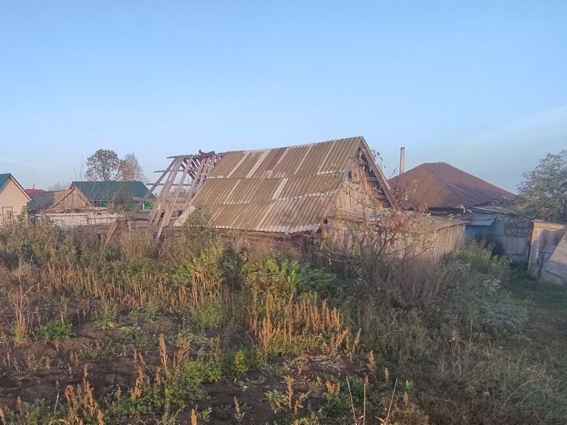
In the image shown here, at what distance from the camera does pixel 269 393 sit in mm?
3589

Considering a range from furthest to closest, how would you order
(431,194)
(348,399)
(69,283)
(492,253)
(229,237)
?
(431,194) > (492,253) > (229,237) > (69,283) > (348,399)

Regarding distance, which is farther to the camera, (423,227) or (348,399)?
(423,227)

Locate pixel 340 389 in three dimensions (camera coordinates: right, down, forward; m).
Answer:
(0.46, 1.57, 3.87)

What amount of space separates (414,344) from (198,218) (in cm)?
597

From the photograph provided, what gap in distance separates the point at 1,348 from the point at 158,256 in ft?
14.9

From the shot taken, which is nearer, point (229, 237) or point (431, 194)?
point (229, 237)

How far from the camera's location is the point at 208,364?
396cm

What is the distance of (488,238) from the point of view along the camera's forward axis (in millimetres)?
20376

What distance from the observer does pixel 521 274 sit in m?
14.3

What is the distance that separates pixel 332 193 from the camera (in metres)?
11.2

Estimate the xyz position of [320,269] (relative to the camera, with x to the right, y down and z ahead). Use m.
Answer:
(0.55, 0.96, 7.29)

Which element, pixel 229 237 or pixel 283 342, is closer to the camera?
pixel 283 342

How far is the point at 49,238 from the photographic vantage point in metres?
9.58

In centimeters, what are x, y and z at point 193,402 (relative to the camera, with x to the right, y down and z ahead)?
(-77, 161, 342)

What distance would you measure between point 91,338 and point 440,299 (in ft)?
15.3

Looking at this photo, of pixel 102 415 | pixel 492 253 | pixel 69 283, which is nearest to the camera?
pixel 102 415

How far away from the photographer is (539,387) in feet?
13.9

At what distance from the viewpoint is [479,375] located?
4.32m

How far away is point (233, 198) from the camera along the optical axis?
12978 mm

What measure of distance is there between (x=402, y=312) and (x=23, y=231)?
929cm

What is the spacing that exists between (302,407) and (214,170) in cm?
1220

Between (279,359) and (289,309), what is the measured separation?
990mm
